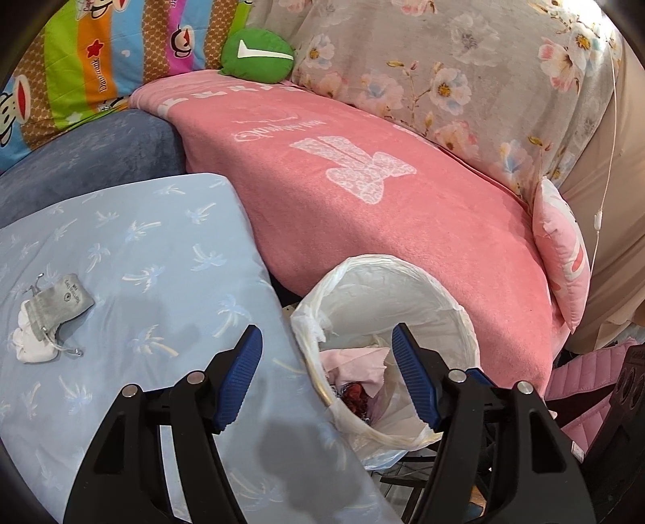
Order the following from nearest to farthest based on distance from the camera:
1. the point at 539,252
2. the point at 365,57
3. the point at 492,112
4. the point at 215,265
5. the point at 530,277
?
the point at 215,265, the point at 530,277, the point at 539,252, the point at 492,112, the point at 365,57

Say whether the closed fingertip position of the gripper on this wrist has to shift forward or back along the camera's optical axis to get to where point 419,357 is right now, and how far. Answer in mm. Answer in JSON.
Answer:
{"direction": "back", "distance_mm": 42}

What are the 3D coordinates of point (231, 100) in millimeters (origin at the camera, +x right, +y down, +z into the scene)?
(-286, -485, 578)

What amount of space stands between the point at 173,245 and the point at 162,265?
0.035 meters

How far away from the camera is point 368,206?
0.375 meters

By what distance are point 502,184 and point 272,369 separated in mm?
949

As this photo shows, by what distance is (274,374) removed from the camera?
8.45 inches

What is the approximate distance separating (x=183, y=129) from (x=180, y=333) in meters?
0.546

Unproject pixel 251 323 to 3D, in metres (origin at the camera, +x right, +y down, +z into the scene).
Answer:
(-0.079, 0.061, 0.243)

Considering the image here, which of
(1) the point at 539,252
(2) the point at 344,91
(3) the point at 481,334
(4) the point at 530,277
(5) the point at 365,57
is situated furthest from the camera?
(2) the point at 344,91

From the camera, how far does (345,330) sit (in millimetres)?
438

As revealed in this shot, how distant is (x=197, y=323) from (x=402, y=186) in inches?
16.98

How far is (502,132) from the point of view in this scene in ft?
1.999

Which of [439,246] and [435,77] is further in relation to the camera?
[435,77]

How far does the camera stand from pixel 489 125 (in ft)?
2.051

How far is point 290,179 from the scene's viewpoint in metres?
0.389

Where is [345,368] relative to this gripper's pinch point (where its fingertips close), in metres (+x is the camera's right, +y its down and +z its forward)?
(0.029, 0.136, 0.249)

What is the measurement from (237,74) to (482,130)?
1.034 m

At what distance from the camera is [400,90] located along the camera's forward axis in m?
0.737

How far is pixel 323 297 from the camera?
0.278 m

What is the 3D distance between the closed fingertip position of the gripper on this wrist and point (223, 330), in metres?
0.147

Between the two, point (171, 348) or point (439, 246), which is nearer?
point (171, 348)

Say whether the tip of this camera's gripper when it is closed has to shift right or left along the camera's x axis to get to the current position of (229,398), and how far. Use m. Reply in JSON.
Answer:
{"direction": "left", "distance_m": 0.035}

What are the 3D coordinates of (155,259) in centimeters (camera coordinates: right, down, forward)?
(-21.1, -0.5, 25.1)

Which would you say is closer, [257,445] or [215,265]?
[257,445]

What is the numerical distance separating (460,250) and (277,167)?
346 mm

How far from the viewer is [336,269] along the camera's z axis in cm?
29.8
